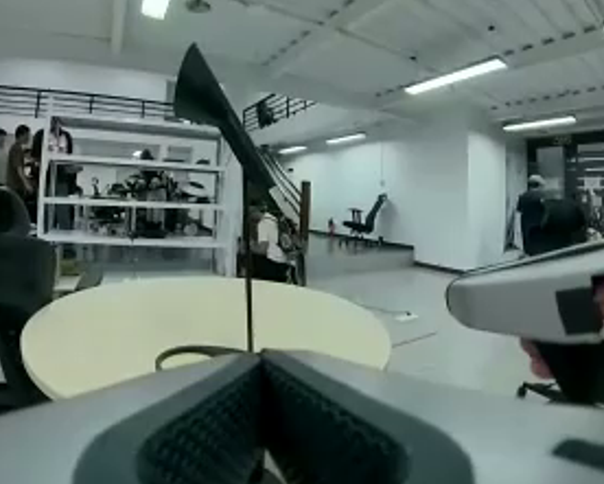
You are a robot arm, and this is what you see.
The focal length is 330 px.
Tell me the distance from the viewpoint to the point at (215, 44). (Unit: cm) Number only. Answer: 334.6
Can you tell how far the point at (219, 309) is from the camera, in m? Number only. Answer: 1.082
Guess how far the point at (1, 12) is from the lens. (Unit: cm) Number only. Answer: 199.1
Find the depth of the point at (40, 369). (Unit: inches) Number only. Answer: 21.0
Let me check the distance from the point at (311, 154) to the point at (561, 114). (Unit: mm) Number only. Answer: 4723
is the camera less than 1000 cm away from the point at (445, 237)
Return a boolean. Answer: True
